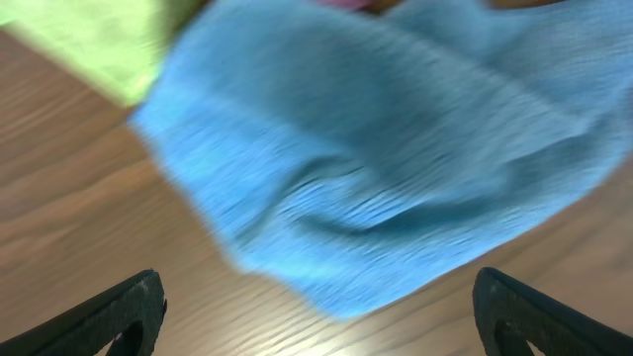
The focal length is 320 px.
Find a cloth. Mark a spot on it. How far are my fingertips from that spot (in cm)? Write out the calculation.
Where the fingertips would meet: pixel (312, 294), depth: about 9.5 cm
Cloth: pixel (397, 169), depth: about 17.8 cm
Forward = object depth - fingertip depth = 17.8 - 9.5 = 8.3 cm
Right of the fingertips: about 4.6 cm
Down from the fingertips: about -3.9 cm
Straight-line distance = sqrt(forward^2 + right^2 + down^2) = sqrt(8.3^2 + 4.6^2 + (-3.9)^2) = 10.3 cm
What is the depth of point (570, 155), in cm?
17.6
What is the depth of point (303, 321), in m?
0.20
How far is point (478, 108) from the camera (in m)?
0.18
